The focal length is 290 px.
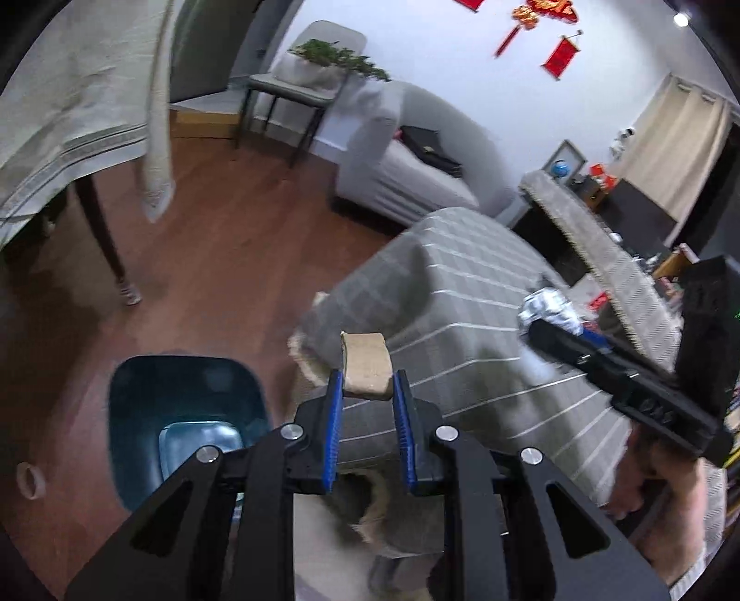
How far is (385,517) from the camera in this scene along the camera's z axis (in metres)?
0.34

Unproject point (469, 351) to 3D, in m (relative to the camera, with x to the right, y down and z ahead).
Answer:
(0.076, 0.034, 0.204)

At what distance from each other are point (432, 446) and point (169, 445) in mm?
606

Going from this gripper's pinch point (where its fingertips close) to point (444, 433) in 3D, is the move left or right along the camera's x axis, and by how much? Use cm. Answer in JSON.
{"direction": "right", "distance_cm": 2.3}

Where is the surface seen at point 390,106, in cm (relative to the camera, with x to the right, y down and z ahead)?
(8.0, -73.1, 85.1)

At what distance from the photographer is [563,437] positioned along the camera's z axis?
19.7 centimetres

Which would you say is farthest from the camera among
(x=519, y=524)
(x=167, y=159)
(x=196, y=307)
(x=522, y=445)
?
(x=196, y=307)

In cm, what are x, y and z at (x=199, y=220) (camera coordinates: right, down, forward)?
(-59.4, -30.2, 83.8)

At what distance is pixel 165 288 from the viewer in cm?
64.0

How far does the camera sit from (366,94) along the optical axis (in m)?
1.29

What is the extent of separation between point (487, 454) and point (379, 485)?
38.7 centimetres

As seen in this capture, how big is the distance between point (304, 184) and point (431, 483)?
4.640ft

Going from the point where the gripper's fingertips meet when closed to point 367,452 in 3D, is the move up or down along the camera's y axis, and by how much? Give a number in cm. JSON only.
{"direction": "down", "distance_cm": 11.4}

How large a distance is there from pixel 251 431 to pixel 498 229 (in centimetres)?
56.6

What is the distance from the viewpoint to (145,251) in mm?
664

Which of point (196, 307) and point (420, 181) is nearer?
point (196, 307)

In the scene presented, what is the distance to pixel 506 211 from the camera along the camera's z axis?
1.60 m

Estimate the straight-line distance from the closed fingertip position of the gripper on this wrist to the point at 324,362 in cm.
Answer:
27.2

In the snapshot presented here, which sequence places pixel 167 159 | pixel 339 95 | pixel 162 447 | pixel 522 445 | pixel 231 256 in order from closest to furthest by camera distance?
1. pixel 522 445
2. pixel 167 159
3. pixel 162 447
4. pixel 231 256
5. pixel 339 95

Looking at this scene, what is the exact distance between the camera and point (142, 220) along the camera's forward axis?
28.02 inches

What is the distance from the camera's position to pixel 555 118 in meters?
1.19

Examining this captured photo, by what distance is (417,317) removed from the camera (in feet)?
0.77

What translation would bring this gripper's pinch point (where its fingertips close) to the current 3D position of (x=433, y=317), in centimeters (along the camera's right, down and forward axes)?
(5.2, -2.6, 9.2)

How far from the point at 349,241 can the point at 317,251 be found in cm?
18.3

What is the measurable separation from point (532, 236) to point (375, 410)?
1.73 m

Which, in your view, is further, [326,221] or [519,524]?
[326,221]

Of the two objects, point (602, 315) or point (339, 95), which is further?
point (339, 95)
